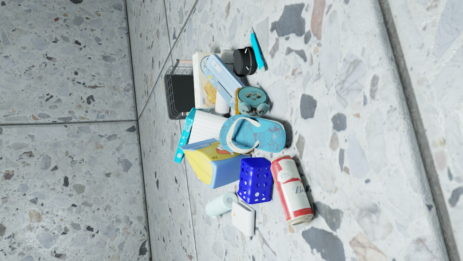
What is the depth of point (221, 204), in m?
1.246
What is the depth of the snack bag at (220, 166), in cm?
112.6
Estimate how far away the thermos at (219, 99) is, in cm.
118.9
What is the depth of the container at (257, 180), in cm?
98.9
